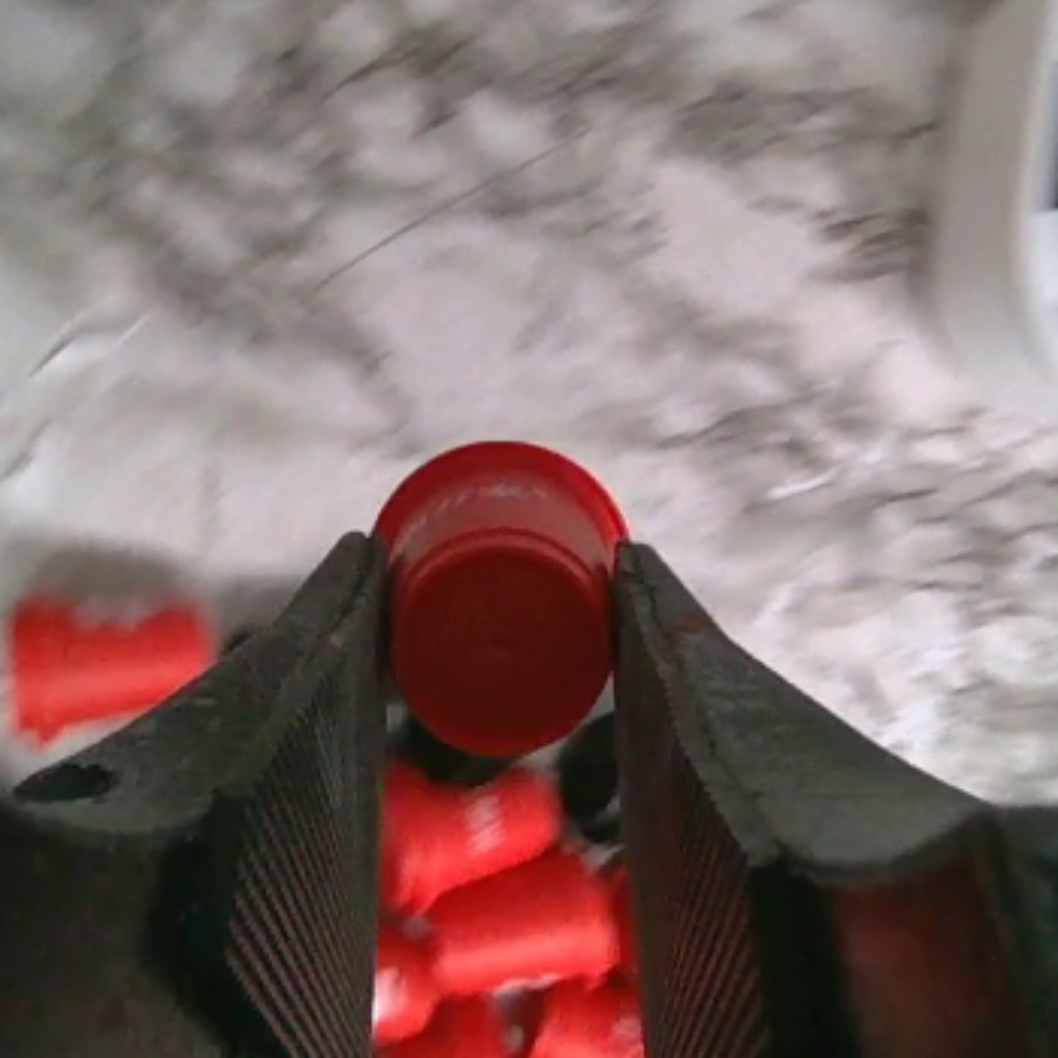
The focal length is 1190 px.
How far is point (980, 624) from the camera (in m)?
0.364
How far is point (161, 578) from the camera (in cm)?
29.7
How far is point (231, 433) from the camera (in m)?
0.306
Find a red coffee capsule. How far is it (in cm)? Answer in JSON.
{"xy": [533, 923], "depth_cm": 28.6}
